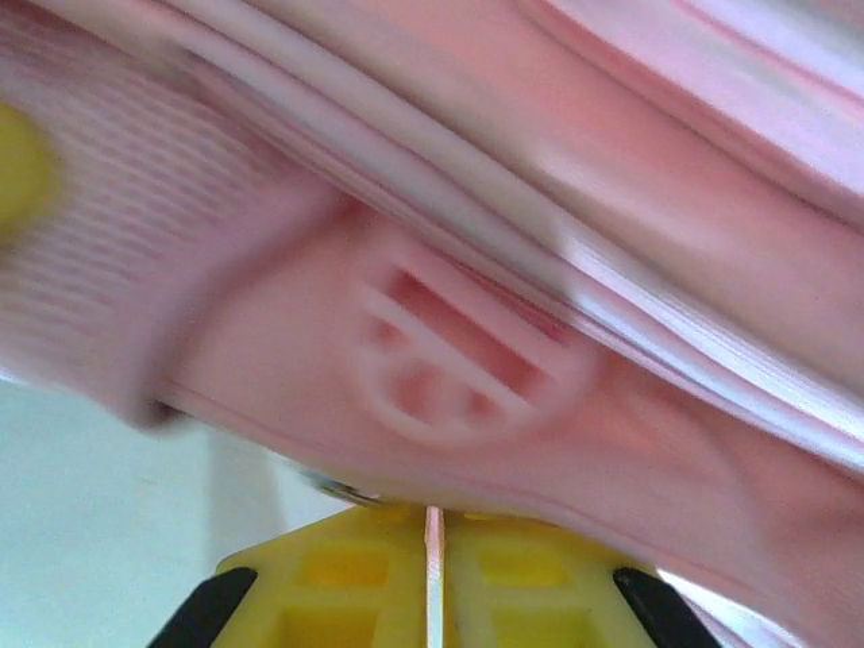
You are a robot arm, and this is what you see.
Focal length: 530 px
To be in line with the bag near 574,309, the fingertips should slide 19 mm to the right.
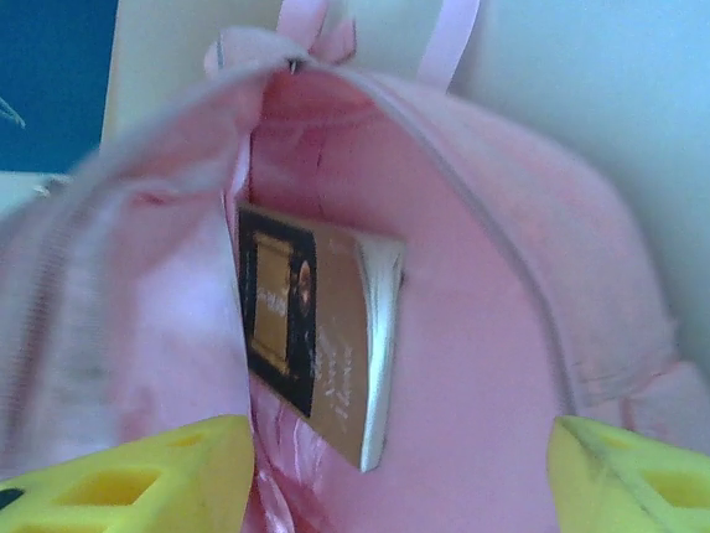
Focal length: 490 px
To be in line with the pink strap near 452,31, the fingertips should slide 29 mm to the right.
